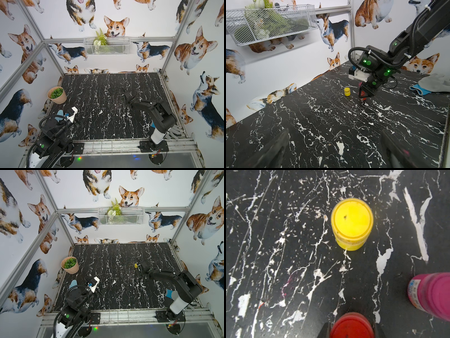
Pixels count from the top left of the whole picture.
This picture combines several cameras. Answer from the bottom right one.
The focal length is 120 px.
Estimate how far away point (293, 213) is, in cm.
12.5
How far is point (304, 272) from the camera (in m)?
0.119
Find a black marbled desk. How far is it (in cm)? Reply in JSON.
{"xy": [242, 263], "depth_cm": 11.7}
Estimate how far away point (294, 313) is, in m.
0.114
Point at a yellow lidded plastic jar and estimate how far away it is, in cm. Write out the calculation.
Pixel: (352, 223)
Opposite edges: (332, 230), (373, 217)
Size in pixels = sqrt((373 - 332)**2 + (230 - 217)**2) = 43 px
Physical size ~ 3.3 cm
Depth = focal length * physical size / size in pixels = 120 * 3.3 / 43 = 9.2 cm
